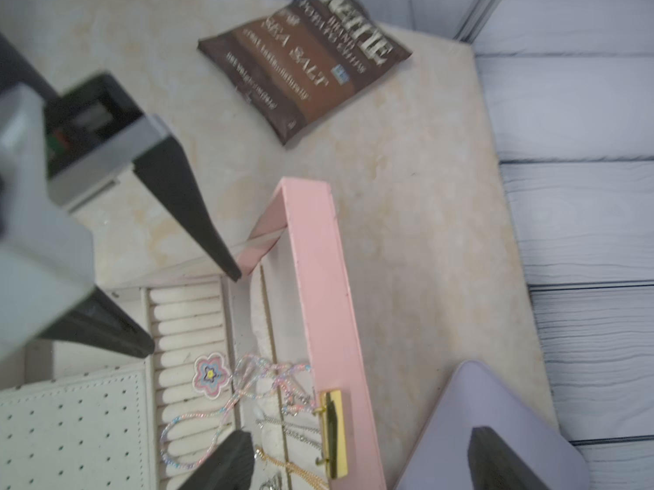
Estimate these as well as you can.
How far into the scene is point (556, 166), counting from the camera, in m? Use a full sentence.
From the lens, point (556, 166) is about 0.413 metres away.

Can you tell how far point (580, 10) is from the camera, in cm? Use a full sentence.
From where the picture was taken, point (580, 10) is about 39.0 centimetres away.

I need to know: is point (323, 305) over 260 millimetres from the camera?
No

